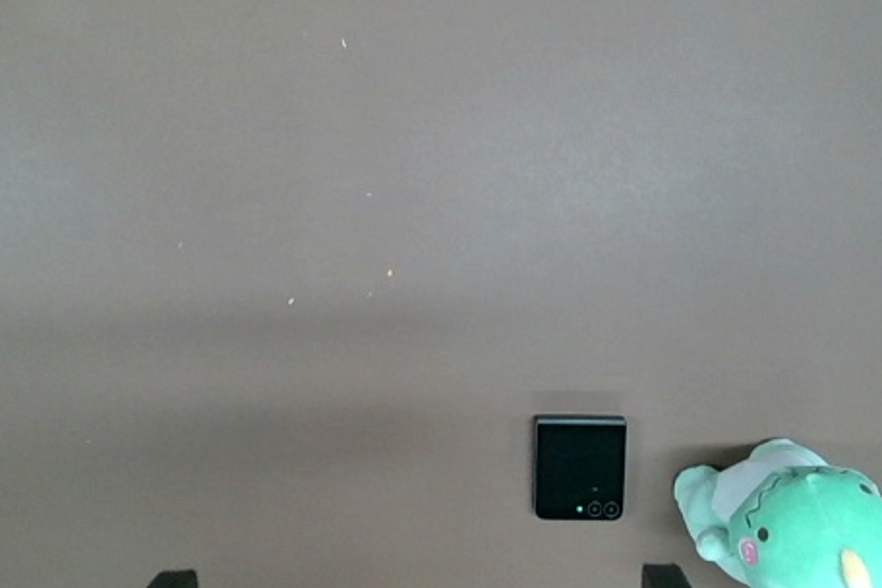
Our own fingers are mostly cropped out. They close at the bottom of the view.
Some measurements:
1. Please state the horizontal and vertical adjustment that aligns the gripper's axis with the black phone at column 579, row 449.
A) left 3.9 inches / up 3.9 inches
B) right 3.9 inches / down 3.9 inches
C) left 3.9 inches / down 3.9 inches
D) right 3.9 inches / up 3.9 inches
B)
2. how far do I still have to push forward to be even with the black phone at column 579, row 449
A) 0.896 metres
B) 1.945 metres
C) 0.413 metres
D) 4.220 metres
C)
